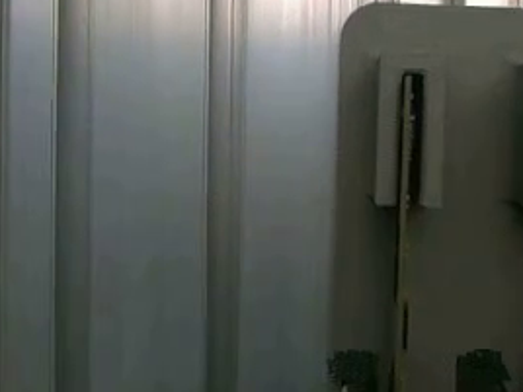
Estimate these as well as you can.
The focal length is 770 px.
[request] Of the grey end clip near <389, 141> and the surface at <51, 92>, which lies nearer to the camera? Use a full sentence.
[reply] In the comparison between the grey end clip near <389, 141> and the surface at <51, 92>, the closer to the camera is the grey end clip near <389, 141>.
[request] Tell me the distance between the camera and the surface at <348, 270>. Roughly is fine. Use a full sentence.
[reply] The camera is separated from the surface at <348, 270> by 20 centimetres.
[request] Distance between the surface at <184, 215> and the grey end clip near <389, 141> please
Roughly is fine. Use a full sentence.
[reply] The surface at <184, 215> and the grey end clip near <389, 141> are 6 centimetres apart.
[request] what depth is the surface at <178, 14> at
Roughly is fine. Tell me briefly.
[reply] The camera depth at the surface at <178, 14> is 20 centimetres.
